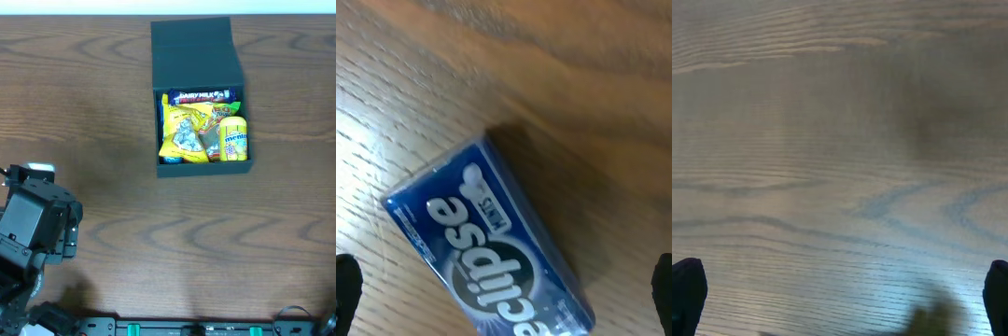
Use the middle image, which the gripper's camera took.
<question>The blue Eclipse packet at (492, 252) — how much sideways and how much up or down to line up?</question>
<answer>0.1 in left, then 0.3 in up.</answer>
